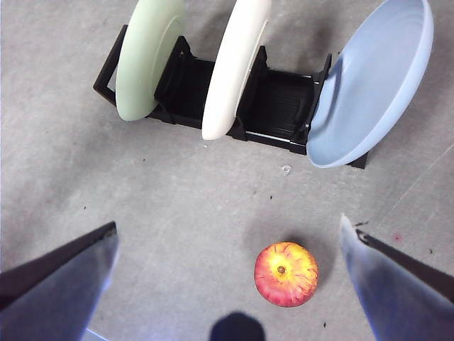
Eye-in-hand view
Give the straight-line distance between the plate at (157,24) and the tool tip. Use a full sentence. Distance from the claw tips to the plate at (157,24) is estimated at 32.8 centimeters.
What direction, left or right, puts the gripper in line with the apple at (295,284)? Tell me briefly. The apple at (295,284) is positioned to the gripper's right.
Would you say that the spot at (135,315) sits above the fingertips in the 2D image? No.
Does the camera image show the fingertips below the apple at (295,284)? No.
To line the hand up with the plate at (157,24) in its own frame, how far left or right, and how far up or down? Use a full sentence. It's 8.9 centimeters to the left and 9.5 centimeters up in the gripper's frame.
